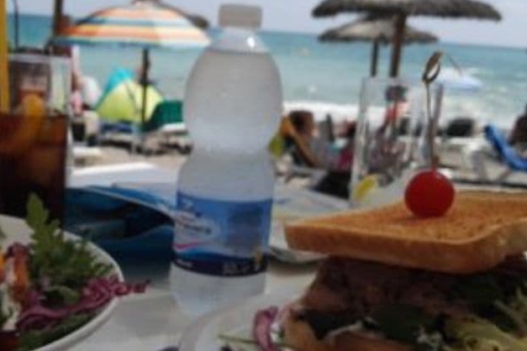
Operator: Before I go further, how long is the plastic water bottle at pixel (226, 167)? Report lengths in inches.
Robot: roughly 9.6 inches
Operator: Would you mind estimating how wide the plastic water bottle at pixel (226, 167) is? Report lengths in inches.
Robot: roughly 2.8 inches
